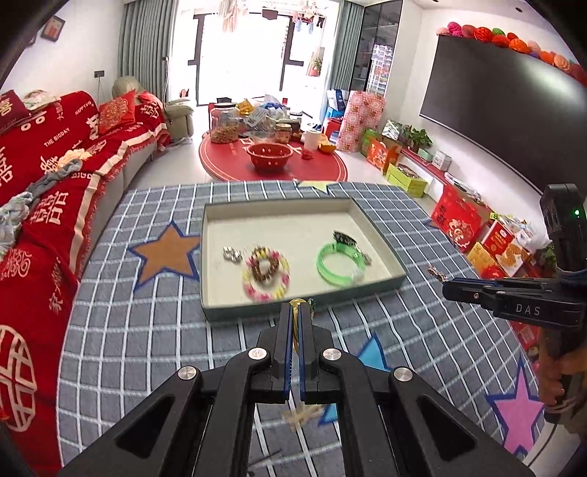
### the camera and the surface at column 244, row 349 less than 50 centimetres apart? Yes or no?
Yes.

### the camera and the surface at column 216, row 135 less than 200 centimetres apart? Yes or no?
Yes.

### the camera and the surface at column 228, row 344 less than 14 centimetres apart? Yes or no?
No.

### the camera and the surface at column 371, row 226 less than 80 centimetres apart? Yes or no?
Yes.

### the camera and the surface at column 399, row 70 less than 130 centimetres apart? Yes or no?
No.

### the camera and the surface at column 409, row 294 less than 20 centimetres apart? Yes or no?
No.

